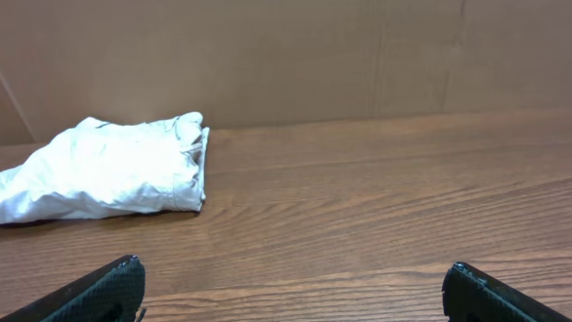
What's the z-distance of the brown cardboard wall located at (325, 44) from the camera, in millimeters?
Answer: Approximately 558 mm.
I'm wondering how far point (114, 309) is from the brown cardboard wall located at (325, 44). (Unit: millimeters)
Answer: Approximately 547 mm.
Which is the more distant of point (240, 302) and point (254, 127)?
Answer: Point (254, 127).
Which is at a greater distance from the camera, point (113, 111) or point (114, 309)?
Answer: Point (113, 111).
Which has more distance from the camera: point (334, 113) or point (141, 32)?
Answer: Point (334, 113).
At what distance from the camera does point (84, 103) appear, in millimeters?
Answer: Approximately 588 mm.
